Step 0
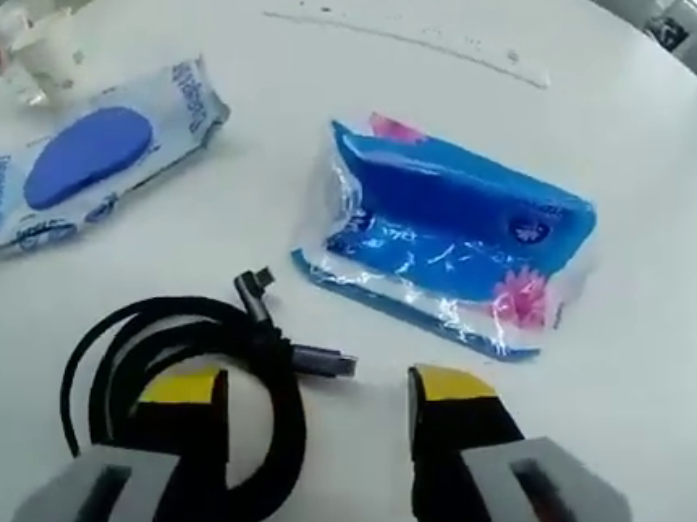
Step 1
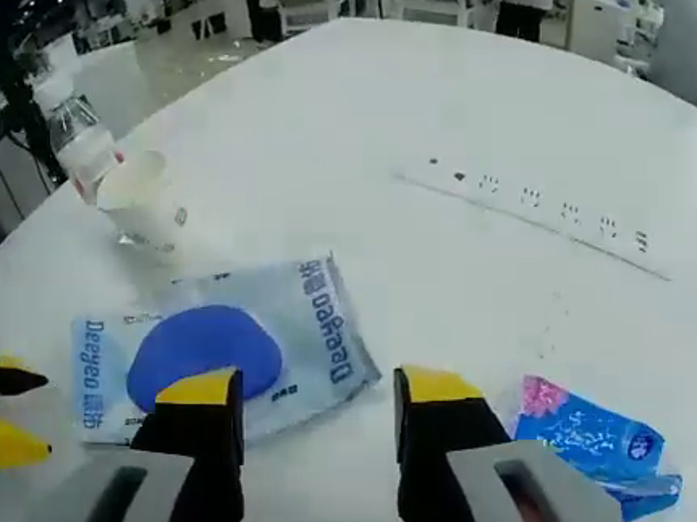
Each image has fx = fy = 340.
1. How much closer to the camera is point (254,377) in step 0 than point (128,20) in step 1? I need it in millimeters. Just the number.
3271
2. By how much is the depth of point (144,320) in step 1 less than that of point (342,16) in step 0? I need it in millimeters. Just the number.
60
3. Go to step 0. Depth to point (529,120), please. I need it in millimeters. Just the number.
225
